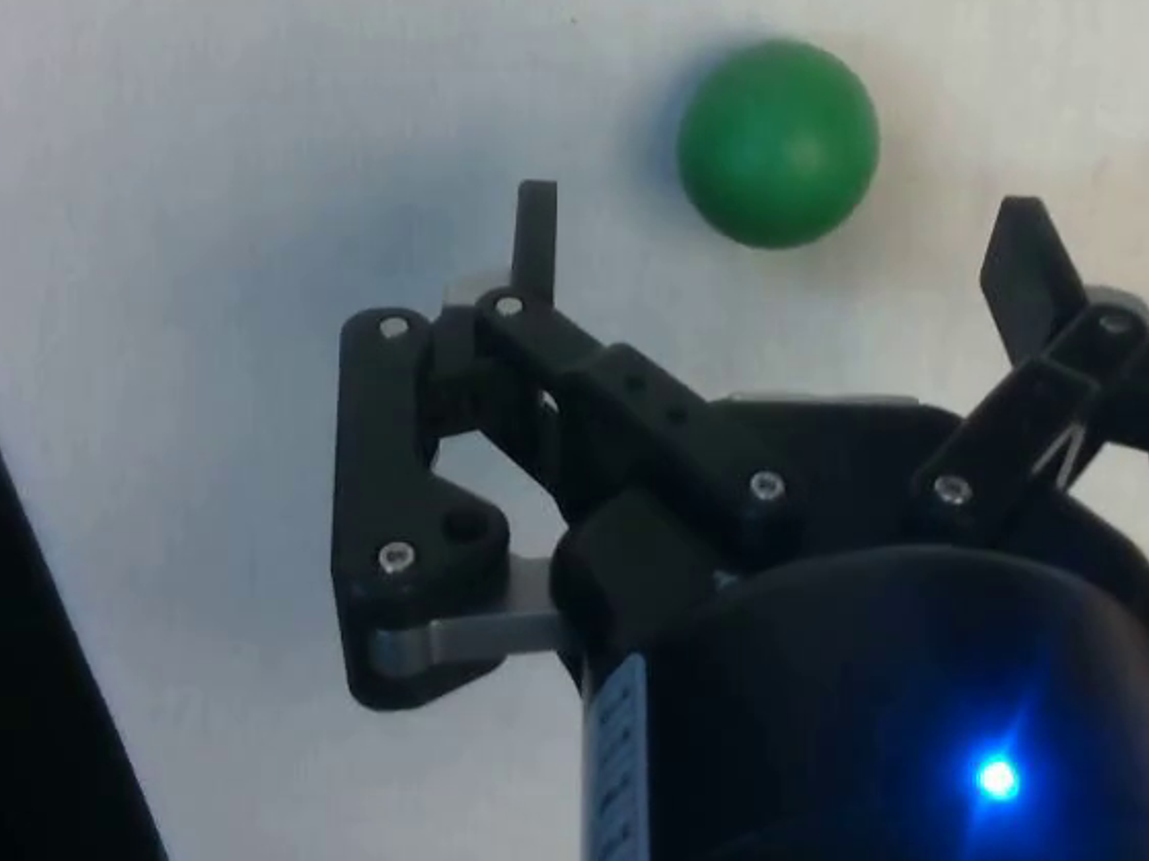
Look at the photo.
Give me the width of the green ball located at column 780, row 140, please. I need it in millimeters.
42
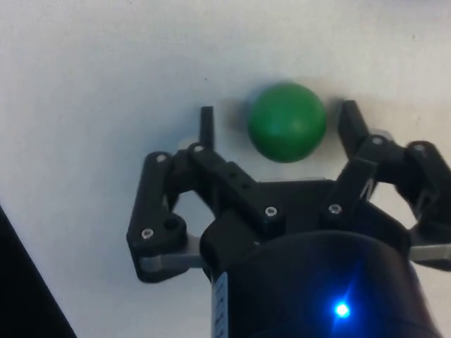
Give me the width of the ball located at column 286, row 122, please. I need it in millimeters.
43
